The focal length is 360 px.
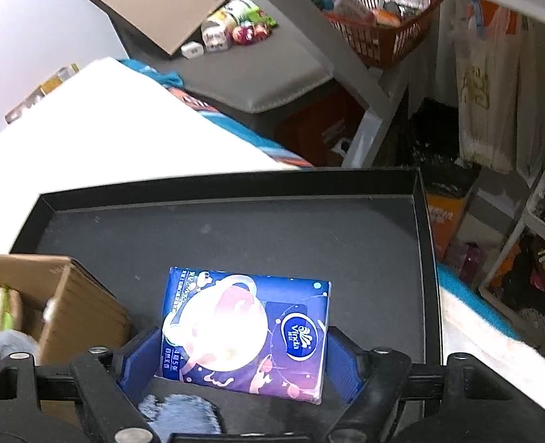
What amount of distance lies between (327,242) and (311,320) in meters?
0.181

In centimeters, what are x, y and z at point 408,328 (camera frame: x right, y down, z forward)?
(10.0, 7.6, 24.3)

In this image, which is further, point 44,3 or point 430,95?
point 44,3

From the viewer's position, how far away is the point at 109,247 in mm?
340

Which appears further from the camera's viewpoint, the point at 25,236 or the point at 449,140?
the point at 449,140

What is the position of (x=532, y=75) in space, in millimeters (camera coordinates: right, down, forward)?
(355, -202, 370)

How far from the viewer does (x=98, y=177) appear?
0.420 meters

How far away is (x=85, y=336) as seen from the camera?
0.213 metres

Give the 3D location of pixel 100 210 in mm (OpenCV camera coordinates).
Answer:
(-191, -14, 374)

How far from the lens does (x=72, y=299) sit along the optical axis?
8.10 inches

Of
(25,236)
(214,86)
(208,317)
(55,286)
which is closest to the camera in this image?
(208,317)

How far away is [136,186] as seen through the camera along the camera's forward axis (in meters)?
0.345

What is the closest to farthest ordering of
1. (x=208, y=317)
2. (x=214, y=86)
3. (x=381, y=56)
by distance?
(x=208, y=317) → (x=381, y=56) → (x=214, y=86)

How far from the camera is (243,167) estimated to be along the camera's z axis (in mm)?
362

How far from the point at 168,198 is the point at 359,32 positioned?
0.346m

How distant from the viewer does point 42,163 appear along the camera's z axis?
481 millimetres

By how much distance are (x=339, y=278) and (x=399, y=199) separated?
3.64 inches

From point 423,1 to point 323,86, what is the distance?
25.0 centimetres

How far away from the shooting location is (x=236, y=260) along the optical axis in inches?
11.93

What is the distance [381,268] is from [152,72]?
514 mm

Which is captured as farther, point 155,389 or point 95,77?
point 95,77

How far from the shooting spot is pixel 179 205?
353 mm

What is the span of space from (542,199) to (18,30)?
1.796 meters
